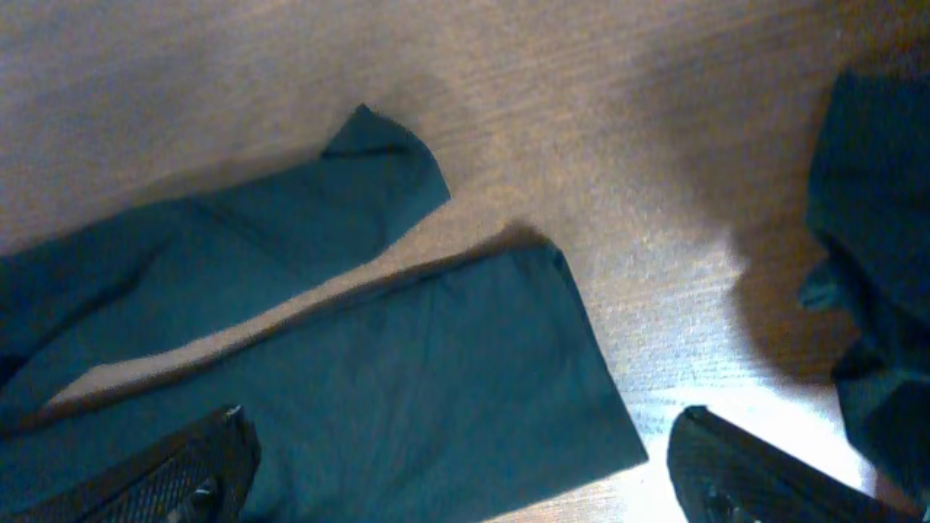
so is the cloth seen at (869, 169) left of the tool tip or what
No
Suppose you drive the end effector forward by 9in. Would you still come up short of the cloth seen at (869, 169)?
No
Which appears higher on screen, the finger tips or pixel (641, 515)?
The finger tips
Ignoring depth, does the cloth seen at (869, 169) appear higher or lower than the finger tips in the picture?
Higher
